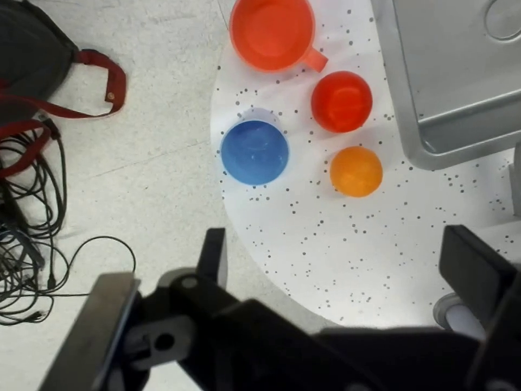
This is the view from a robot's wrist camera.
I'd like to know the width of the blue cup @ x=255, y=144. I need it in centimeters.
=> 4.6 cm
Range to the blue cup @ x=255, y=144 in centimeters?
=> 26.9 cm
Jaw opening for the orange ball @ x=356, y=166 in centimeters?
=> 4.1 cm
